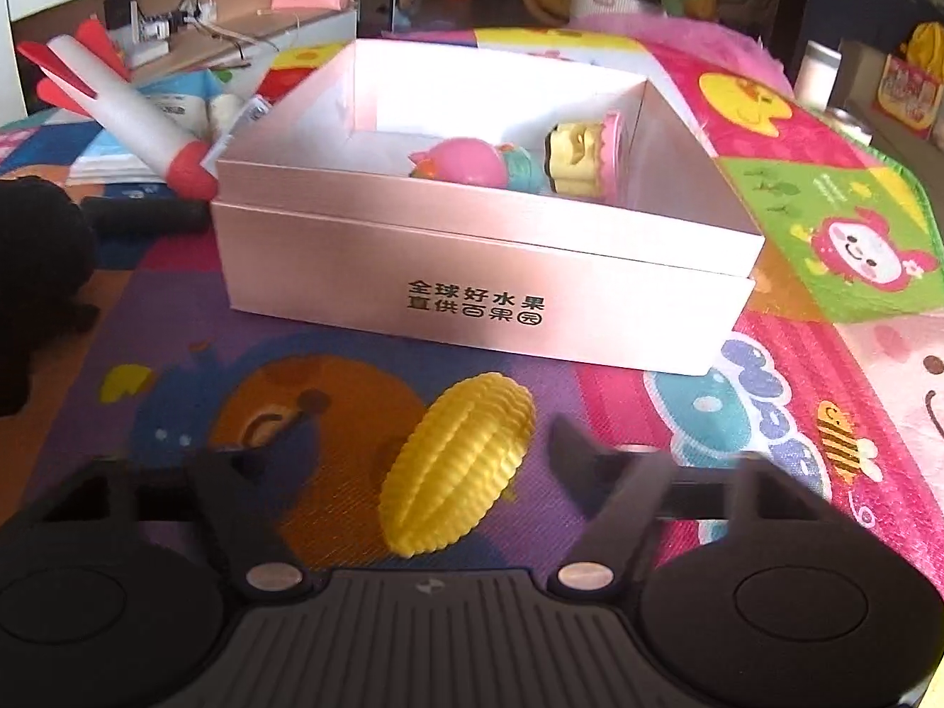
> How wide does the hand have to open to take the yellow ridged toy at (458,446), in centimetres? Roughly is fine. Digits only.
3
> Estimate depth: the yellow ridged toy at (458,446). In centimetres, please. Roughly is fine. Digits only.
14
